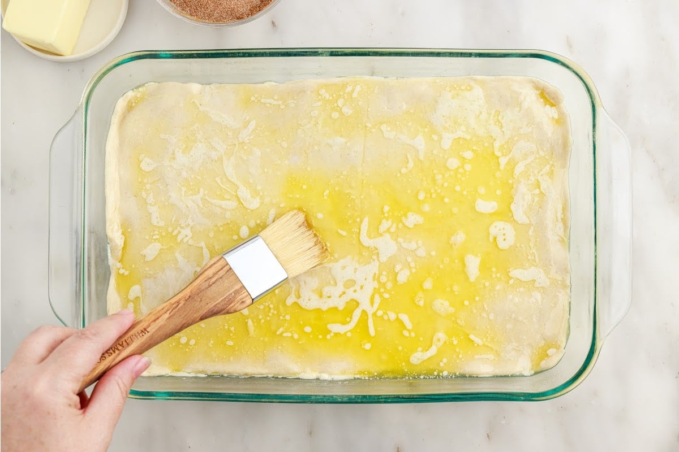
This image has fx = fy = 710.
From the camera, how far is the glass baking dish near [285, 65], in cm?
About 48.2 cm
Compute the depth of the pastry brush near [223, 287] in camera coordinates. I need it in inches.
About 17.0 in
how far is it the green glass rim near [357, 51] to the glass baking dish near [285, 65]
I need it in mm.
About 51 mm
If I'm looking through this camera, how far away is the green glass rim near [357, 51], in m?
About 0.467 m
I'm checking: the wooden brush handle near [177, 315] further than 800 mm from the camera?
No
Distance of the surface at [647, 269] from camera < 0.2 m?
No
